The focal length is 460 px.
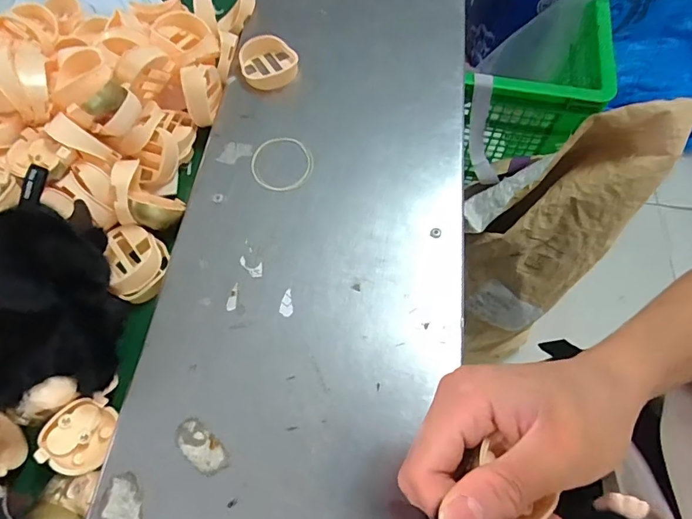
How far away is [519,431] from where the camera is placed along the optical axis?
0.695 ft

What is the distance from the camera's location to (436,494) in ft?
0.667

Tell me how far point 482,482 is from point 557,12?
936mm

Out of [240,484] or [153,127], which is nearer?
[240,484]

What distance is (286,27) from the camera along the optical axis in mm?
503

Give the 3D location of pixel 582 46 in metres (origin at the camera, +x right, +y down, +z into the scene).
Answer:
(0.497, -0.447, 0.971)

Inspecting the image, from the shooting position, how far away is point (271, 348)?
1.135ft

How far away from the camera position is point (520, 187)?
2.439 feet

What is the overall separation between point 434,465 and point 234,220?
0.265m

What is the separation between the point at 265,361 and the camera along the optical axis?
0.342 meters

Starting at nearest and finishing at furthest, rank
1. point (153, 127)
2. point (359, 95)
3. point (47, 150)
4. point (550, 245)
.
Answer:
point (47, 150), point (153, 127), point (359, 95), point (550, 245)

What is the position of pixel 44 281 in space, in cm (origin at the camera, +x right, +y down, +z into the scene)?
(-19.9, 1.5, 30.5)

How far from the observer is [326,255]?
0.382 metres

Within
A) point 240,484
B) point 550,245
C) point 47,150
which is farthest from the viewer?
point 550,245

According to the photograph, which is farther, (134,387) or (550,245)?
(550,245)

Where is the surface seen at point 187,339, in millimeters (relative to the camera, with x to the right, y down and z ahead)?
(-119, 60, 348)

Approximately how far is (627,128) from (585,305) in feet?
2.578

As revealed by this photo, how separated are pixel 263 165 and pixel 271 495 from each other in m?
0.265

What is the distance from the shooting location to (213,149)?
42.4 centimetres

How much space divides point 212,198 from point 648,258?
128.4 cm

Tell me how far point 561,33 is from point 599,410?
3.061ft

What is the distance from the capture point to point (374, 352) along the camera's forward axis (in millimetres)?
348

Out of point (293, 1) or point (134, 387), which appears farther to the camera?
point (293, 1)
